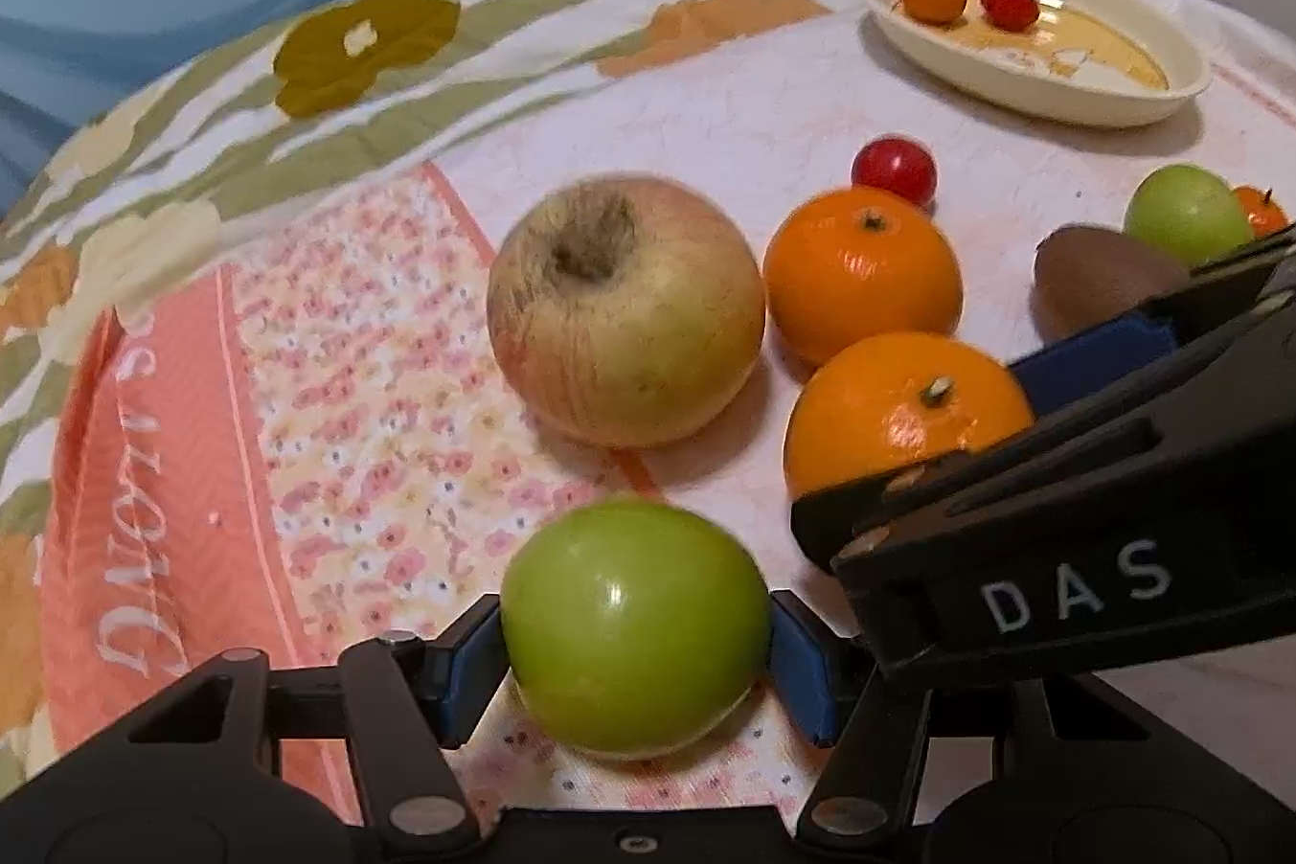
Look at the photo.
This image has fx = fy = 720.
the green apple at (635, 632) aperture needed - 5.3 centimetres
